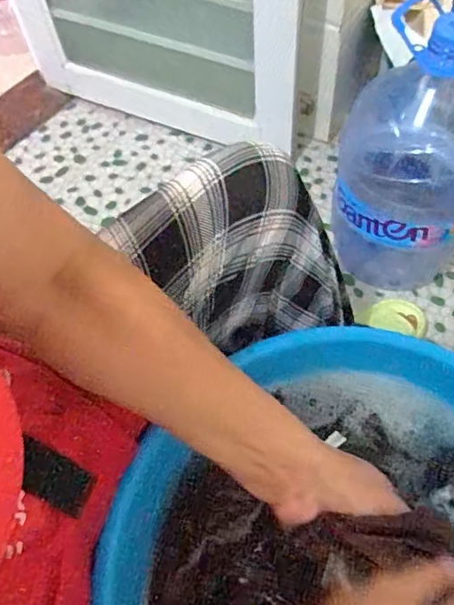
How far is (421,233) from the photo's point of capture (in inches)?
30.53

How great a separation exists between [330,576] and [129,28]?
1111 mm

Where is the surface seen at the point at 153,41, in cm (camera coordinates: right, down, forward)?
(-14.8, -55.0, 109.5)

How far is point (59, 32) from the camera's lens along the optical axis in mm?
1193

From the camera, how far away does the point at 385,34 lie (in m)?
1.021

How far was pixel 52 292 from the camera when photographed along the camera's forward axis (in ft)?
1.093

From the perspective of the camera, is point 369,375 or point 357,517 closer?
point 357,517

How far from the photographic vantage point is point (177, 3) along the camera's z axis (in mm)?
997

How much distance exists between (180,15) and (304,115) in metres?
0.333

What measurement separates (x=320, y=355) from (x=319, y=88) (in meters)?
0.752

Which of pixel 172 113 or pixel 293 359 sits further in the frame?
pixel 172 113

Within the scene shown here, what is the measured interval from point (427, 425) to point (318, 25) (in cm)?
79.8

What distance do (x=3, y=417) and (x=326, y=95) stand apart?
1.013 m

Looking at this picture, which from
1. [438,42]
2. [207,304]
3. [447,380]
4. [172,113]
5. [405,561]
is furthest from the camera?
[172,113]

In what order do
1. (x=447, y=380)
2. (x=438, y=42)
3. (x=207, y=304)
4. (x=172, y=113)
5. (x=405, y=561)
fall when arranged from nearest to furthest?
1. (x=405, y=561)
2. (x=207, y=304)
3. (x=447, y=380)
4. (x=438, y=42)
5. (x=172, y=113)

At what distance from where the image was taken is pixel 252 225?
0.464 metres

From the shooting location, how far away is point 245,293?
1.662ft

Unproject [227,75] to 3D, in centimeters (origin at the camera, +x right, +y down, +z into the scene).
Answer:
(0.7, -46.5, 105.0)

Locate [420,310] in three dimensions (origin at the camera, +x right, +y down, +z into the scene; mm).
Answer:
(355, 13, 895)

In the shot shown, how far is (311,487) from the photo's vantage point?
1.185 ft

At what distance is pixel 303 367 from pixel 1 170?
36.0 centimetres

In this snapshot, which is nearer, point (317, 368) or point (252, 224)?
point (252, 224)

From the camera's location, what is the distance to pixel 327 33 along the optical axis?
962 millimetres
